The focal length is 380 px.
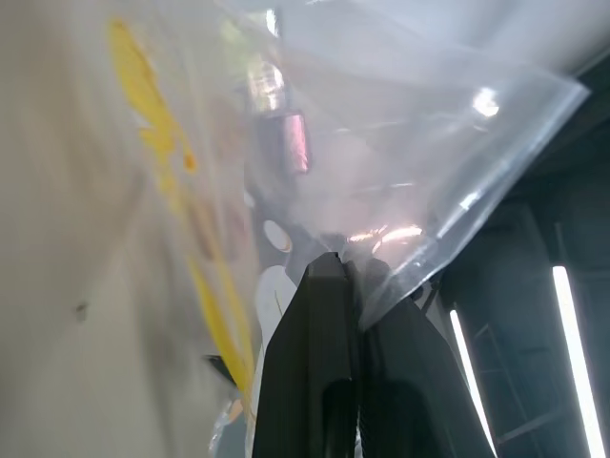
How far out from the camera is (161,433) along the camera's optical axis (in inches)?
8.83

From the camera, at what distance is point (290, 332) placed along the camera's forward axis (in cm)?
6.8

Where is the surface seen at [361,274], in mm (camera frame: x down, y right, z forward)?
(9, 11, 76)

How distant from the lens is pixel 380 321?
0.219 feet

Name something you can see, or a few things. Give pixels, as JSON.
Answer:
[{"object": "film", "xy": [381, 143]}]

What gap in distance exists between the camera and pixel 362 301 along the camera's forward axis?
74mm

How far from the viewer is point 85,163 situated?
185mm

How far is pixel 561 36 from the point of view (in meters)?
0.968

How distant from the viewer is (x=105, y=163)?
0.662 feet

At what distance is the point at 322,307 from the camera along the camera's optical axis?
0.231ft
